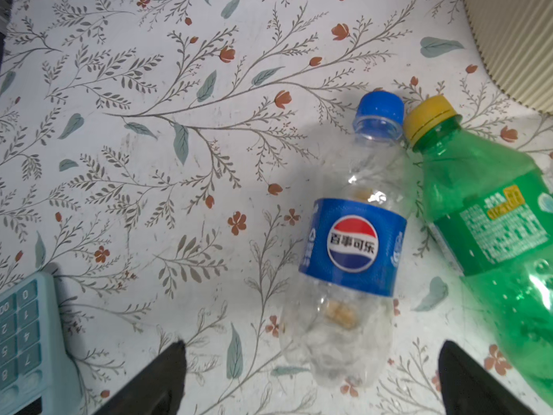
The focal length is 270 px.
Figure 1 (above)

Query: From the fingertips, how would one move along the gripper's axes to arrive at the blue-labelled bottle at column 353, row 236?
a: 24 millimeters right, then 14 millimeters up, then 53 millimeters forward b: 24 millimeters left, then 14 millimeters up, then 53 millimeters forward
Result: a
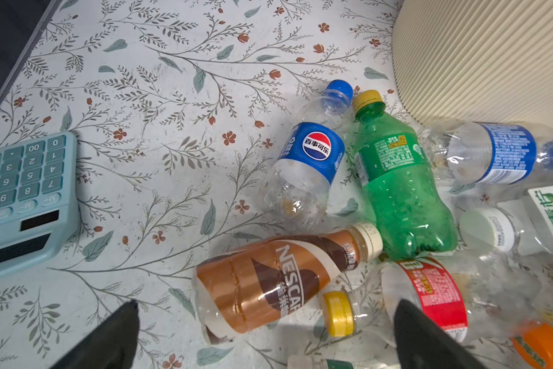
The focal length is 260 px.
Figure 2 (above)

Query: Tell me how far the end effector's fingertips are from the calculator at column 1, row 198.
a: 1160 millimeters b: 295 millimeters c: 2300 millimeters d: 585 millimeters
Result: b
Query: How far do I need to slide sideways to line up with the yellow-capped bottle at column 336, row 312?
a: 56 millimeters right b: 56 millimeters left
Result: a
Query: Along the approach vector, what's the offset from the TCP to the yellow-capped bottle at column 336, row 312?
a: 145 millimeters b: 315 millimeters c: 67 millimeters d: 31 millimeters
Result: c
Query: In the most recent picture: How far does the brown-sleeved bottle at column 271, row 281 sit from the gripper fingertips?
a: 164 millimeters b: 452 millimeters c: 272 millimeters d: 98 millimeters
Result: d
